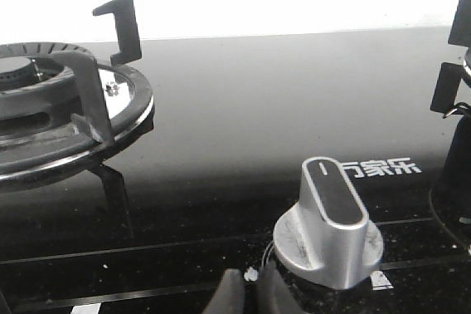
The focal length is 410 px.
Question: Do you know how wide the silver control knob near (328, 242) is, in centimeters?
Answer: 3.8 cm

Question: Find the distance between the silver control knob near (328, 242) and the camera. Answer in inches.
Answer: 5.4 in

